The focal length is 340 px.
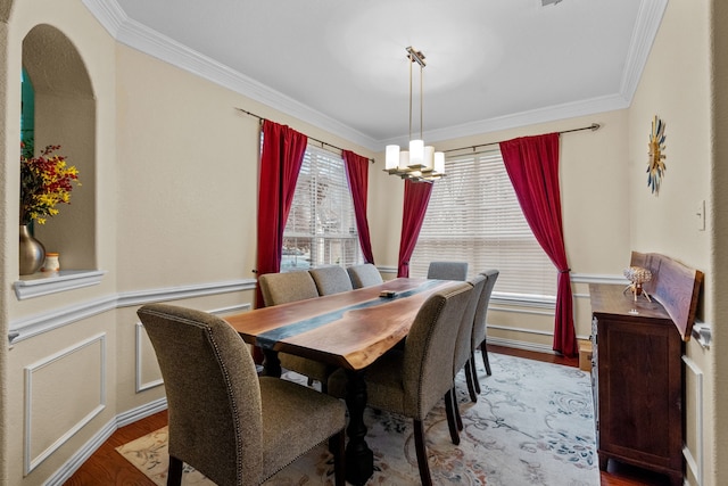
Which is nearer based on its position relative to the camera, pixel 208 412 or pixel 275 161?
pixel 208 412

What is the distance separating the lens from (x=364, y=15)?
217cm

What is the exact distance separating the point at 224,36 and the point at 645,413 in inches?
134

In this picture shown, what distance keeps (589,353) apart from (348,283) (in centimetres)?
233

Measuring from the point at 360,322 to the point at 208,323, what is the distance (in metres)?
0.96

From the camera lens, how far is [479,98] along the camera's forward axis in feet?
11.3

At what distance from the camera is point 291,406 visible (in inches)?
56.1

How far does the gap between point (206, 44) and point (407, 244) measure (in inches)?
123

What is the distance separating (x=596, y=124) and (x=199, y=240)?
396 cm

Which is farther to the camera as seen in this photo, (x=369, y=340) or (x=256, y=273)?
(x=256, y=273)

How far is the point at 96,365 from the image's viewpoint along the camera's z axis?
2004 mm

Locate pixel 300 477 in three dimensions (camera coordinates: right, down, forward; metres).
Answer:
(-0.32, 1.19, 1.71)

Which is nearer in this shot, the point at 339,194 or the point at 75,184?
the point at 75,184

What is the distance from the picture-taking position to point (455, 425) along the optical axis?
204 cm

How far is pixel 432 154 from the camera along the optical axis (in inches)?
104

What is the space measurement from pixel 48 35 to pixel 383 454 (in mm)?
2874

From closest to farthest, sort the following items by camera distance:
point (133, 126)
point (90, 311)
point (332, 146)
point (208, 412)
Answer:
1. point (208, 412)
2. point (90, 311)
3. point (133, 126)
4. point (332, 146)

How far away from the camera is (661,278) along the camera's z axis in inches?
76.5

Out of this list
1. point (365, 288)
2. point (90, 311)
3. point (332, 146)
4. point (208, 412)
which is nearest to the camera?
point (208, 412)

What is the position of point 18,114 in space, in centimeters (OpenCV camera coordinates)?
(-151, -56, 148)

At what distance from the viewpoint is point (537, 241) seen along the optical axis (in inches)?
150

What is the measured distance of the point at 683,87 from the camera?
65.1 inches

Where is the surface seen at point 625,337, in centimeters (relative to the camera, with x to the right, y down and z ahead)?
(132, 48, 171)
